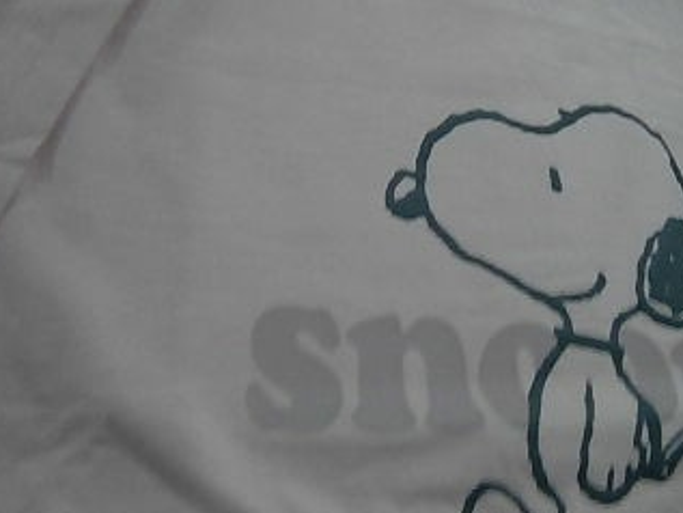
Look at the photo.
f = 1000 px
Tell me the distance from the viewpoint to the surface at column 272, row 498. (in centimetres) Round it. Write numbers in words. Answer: twenty-five centimetres
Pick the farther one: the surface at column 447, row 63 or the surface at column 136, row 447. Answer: the surface at column 447, row 63
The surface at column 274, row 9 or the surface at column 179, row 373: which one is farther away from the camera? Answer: the surface at column 274, row 9
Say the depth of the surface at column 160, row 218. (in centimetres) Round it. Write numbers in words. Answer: twenty-seven centimetres
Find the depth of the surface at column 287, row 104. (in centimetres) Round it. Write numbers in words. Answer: twenty-nine centimetres
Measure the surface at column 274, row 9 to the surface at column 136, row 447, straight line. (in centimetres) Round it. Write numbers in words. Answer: thirteen centimetres
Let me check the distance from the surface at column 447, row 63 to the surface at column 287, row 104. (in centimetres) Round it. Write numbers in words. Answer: six centimetres
